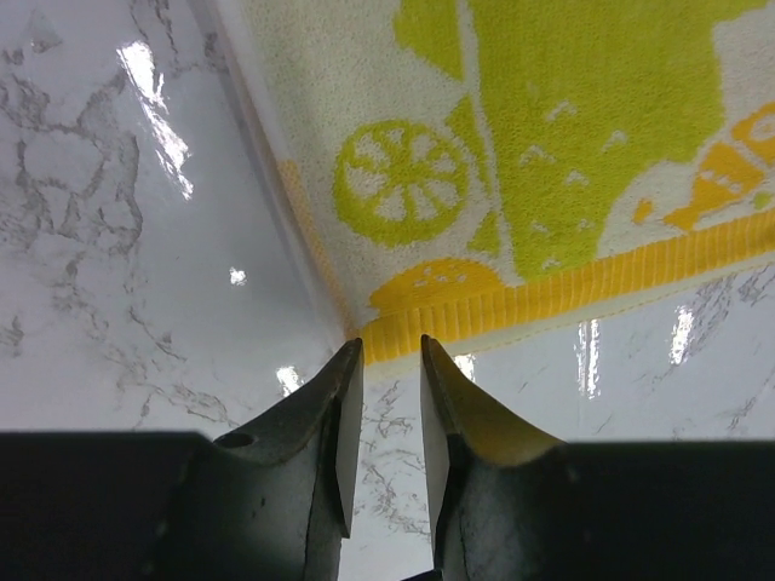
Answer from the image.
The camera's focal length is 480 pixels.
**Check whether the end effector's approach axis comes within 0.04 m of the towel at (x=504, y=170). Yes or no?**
No

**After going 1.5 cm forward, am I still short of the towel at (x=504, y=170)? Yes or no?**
Yes

